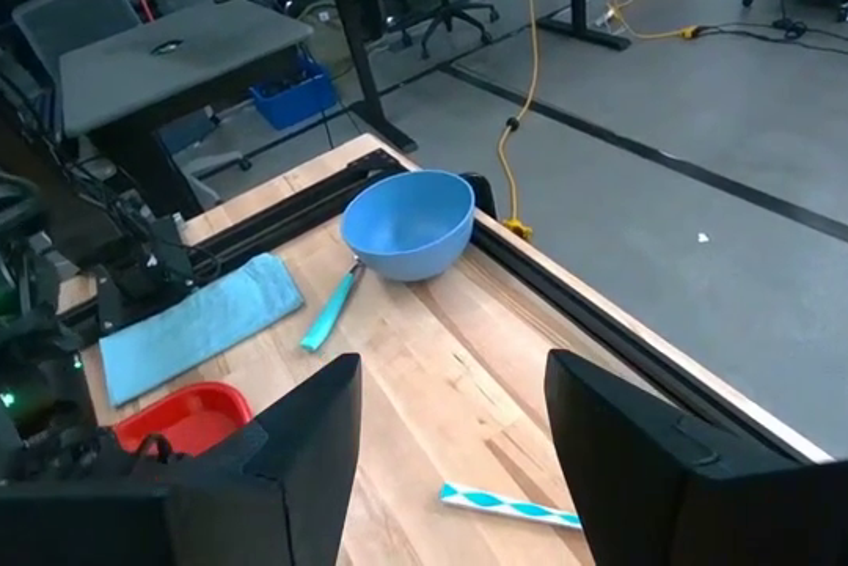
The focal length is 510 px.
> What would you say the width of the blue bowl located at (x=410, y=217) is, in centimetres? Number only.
14.6
